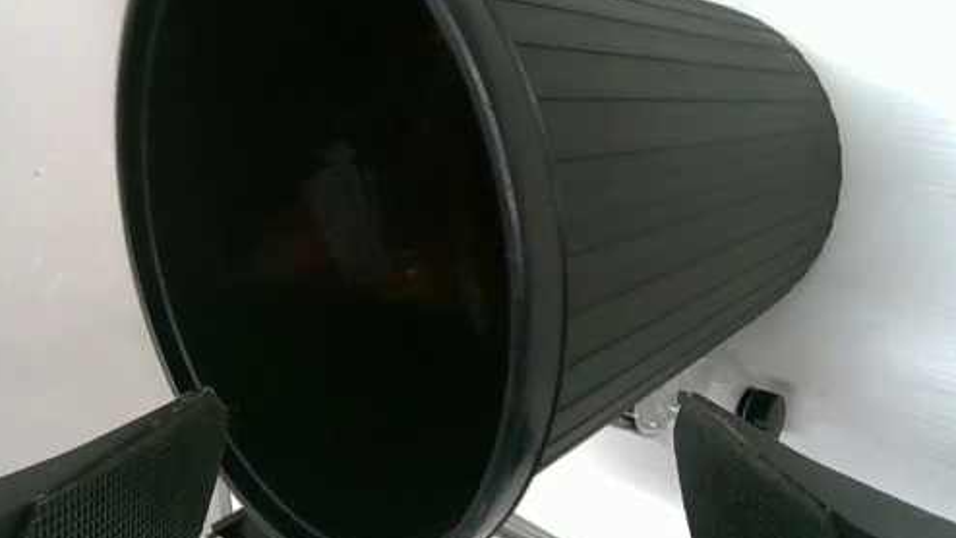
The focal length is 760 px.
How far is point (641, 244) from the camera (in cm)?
22.7
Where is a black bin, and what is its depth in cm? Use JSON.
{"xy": [461, 186], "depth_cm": 40.8}
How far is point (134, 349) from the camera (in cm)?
89.4
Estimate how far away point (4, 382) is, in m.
0.797
